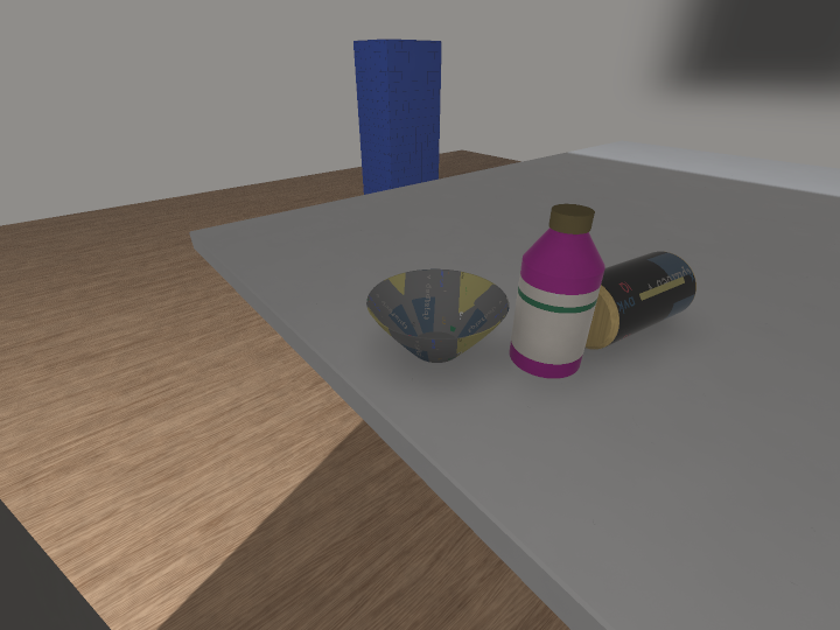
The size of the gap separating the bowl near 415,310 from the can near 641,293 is 0.058 m.
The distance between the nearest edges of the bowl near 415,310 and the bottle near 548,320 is 0.006 m.
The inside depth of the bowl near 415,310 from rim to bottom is 0.049 m.
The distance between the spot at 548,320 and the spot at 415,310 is 0.131 m.
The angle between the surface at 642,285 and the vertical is 54°.
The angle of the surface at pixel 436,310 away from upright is 39°.
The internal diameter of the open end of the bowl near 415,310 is 0.118 m.
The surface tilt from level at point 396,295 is 55°.
